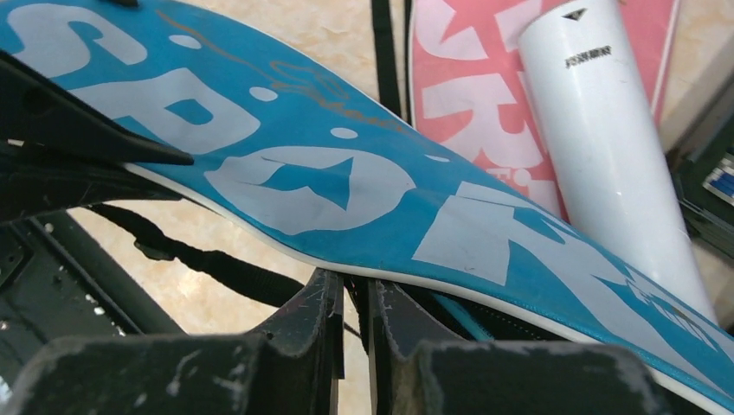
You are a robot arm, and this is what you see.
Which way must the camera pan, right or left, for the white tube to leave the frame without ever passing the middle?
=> left
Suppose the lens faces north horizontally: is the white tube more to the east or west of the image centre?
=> east
